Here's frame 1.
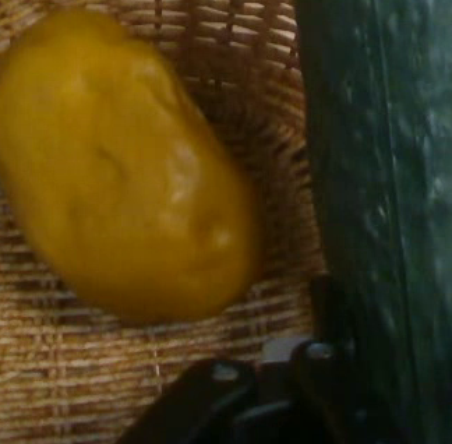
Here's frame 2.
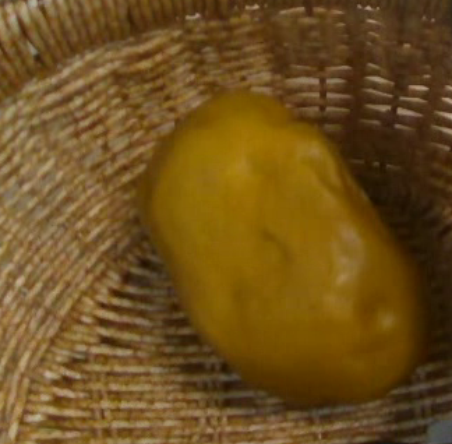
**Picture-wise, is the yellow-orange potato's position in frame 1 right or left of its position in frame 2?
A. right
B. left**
B

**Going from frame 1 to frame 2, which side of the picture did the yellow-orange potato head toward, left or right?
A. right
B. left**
A

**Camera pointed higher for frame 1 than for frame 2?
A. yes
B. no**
B

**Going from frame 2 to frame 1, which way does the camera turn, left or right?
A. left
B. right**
B

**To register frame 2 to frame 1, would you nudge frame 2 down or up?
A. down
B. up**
B

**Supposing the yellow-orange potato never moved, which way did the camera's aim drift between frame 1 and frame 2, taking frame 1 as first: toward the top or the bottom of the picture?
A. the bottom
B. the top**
B

